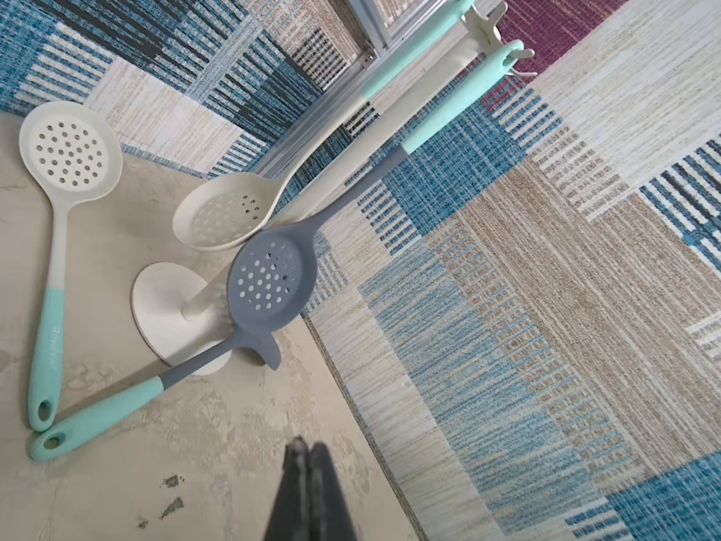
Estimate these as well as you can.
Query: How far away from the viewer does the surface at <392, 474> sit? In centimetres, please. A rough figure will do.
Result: 66
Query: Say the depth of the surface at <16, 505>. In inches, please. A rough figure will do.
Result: 9
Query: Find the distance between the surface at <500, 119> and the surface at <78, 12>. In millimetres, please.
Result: 572
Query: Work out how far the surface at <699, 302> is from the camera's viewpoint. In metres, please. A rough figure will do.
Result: 0.52
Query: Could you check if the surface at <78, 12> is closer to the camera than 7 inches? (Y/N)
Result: N
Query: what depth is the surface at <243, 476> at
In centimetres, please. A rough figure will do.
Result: 38
